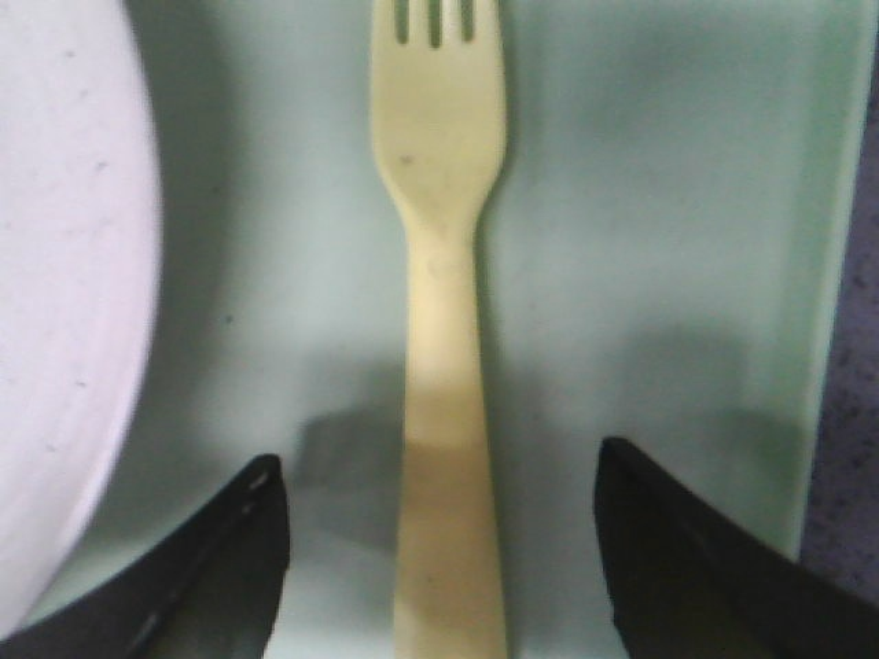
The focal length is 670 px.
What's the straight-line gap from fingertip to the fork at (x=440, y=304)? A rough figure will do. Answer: roughly 3 centimetres
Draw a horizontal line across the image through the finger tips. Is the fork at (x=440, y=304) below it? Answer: no
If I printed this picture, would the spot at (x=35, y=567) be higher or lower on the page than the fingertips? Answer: lower
